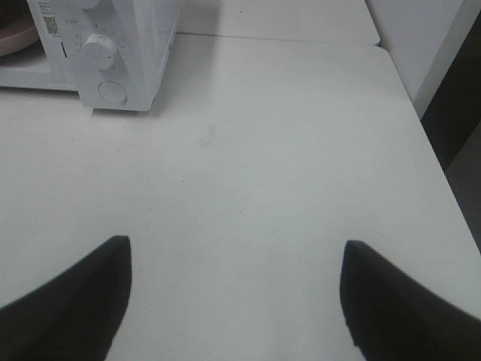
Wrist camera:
[request] In the camera view, is neither 'the gripper is right of the round button near (113, 92)' nor 'the round button near (113, 92) is left of the gripper' false?
[A] yes
[B] no
[reply] A
[request] If the left and right halves of the photo were swapped, would the part of the microwave near (101, 49) end up in the right half?
[A] no
[B] yes
[reply] B
